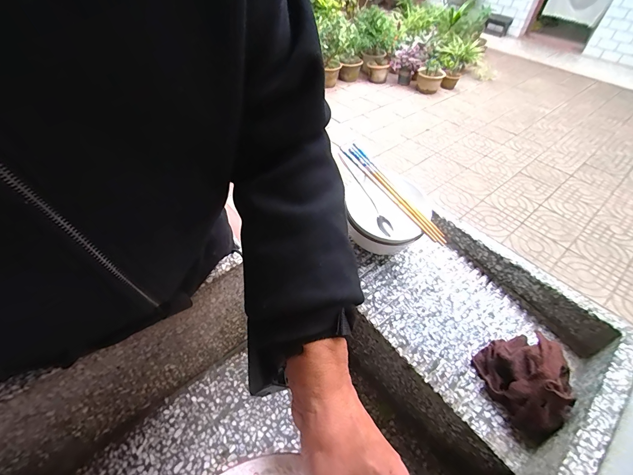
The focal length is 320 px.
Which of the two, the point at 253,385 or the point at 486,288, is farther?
the point at 486,288

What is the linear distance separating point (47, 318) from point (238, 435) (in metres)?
0.345

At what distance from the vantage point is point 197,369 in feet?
1.834

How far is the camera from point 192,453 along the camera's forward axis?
1.635 ft

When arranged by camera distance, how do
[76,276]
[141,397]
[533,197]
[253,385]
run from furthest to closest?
[533,197], [141,397], [76,276], [253,385]

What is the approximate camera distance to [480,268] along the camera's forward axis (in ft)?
1.834

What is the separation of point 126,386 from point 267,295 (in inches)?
14.58

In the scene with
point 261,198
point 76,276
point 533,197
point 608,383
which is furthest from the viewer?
point 533,197

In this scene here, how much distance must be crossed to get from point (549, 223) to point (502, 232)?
0.882ft

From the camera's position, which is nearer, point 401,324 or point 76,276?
point 76,276

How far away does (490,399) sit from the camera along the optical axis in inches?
17.09

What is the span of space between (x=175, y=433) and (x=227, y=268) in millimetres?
286

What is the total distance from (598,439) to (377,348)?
0.267 metres

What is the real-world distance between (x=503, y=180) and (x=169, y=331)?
86.85 inches

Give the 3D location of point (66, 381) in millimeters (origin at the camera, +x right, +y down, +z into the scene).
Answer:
(-309, 179, 395)

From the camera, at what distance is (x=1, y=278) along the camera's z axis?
0.291 meters

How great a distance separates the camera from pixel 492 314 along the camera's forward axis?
1.670ft

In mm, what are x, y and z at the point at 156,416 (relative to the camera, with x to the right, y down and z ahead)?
(-265, 298, 530)

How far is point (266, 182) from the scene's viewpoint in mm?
248

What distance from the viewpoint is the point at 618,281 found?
5.342 ft

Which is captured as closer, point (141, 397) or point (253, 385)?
point (253, 385)

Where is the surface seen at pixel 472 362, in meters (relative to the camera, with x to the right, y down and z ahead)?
(0.227, 0.182, 0.460)

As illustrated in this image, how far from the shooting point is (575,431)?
35.6 cm
